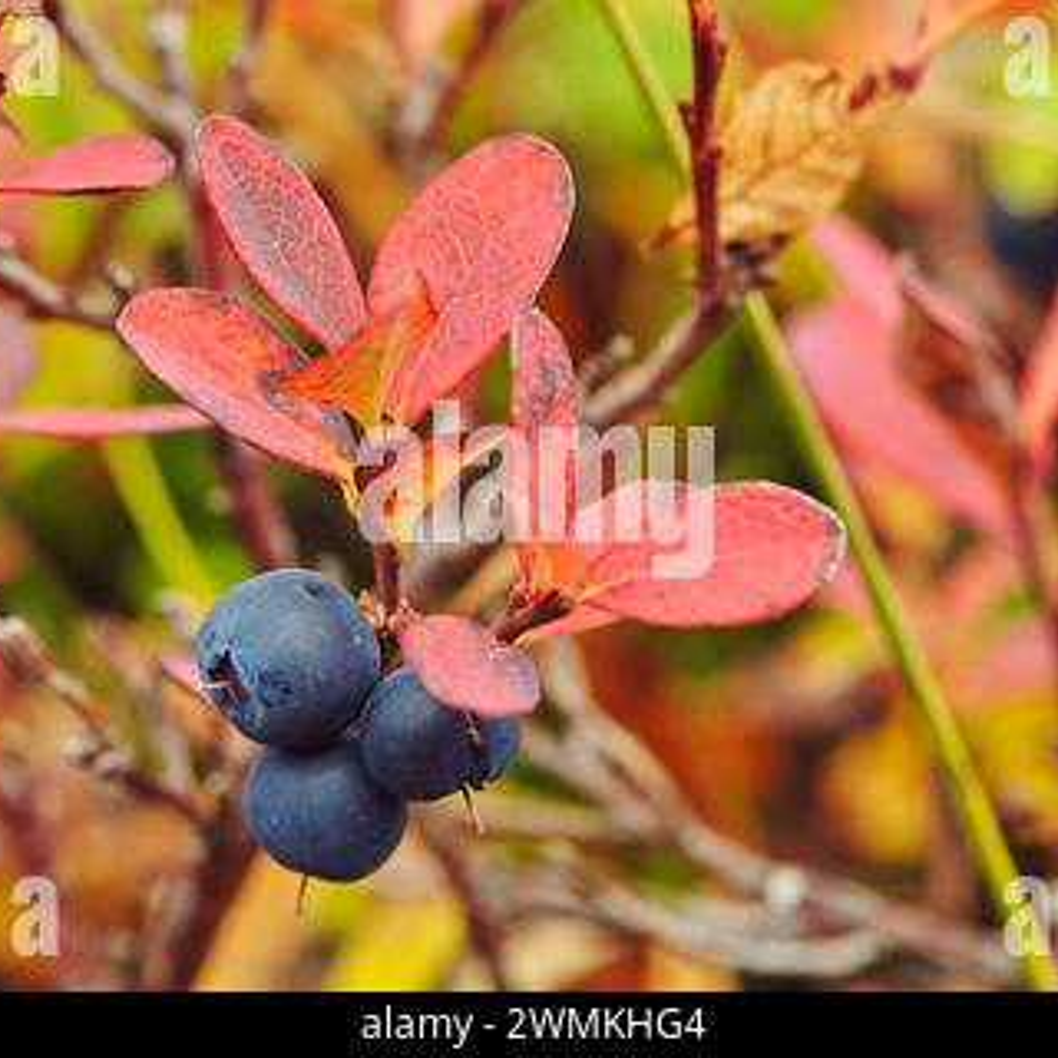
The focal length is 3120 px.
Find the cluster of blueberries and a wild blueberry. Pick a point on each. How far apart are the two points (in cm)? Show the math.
Cluster of blueberries: pixel (335, 725), depth ≈ 13.2 cm
Wild blueberry: pixel (289, 659), depth ≈ 12.9 cm
Gap in the image plane ≈ 0.3 cm
Depth gap = 13.2 − 12.9 = 0.3 cm
Straight-line distance = √(gap in the image plane² + depth gap²) = √(0.3² + 0.3²) = 0.4 cm
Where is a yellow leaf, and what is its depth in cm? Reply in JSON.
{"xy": [791, 150], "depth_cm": 15.7}
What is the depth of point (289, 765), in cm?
13.5
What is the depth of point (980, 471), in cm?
19.9
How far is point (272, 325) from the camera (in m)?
0.135
